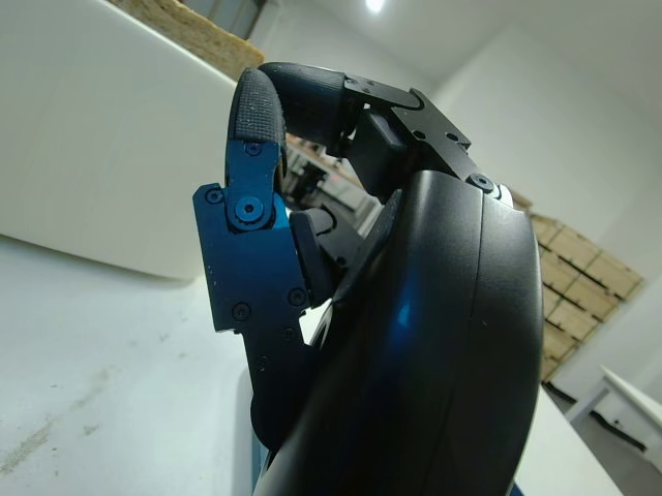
nearer the camera? the spot at 468,125 or the spot at 217,281 Answer: spot at 217,281
In this picture, how far from the camera is the spot at 644,225? Answer in cm. Leave out the unit. Answer: 279.0
How do the spot at 127,354 and the spot at 495,83 compare, which is closer to the camera? Answer: spot at 127,354
depth from camera for the spot at 160,118
Answer in cm. Leave out the unit. Answer: 19.9
Between the spot at 127,354 and the spot at 468,125, how far is it? Answer in cm. Leave out the unit. Answer: 349.3
